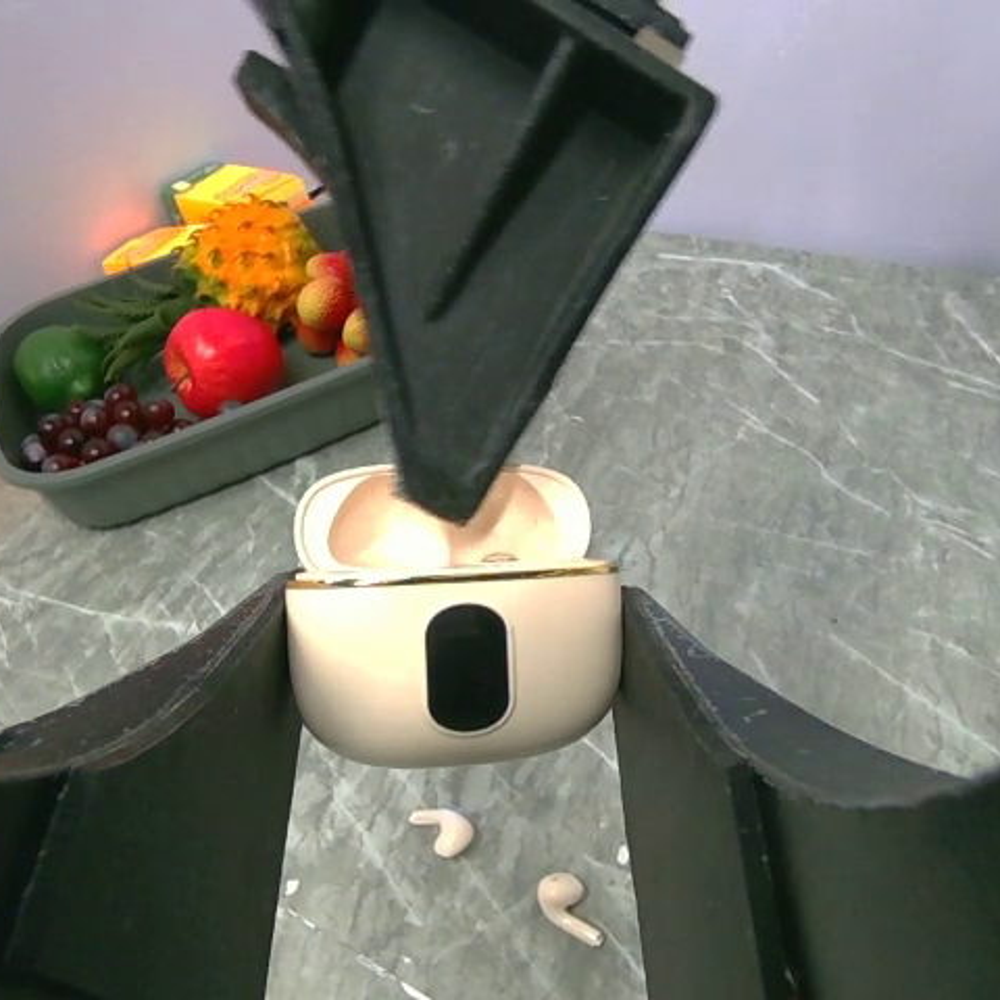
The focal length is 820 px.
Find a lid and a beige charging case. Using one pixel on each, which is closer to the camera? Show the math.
Lid: at (353, 519), depth ≈ 14.4 cm
Beige charging case: at (451, 644), depth ≈ 12.0 cm
Compare the depths: 12.0 < 14.4
Closer to the camera: beige charging case
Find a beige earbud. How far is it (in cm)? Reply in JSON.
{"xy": [561, 890], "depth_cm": 32.4}
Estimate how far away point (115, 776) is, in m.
0.070
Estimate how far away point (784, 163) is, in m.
0.667
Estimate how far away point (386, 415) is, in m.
0.139
